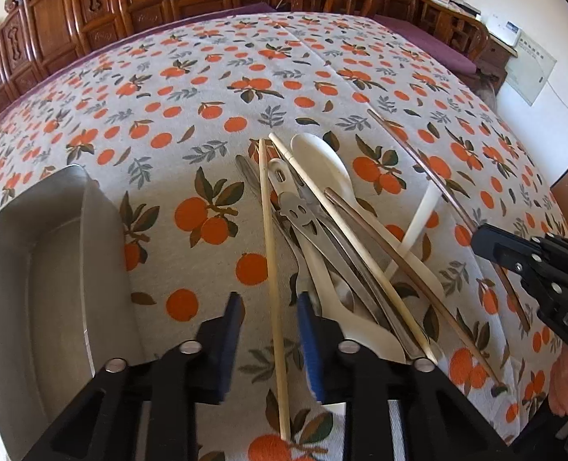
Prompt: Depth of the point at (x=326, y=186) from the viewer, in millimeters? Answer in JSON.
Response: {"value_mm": 177}

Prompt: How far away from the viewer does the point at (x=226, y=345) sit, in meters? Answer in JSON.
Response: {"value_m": 0.082}

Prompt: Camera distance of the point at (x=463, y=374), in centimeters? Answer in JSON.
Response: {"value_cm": 12.3}

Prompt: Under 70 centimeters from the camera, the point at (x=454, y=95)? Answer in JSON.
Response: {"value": true}

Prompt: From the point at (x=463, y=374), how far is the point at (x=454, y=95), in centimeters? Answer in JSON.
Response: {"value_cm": 39.0}

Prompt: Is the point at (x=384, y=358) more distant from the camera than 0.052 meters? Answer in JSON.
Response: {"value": true}

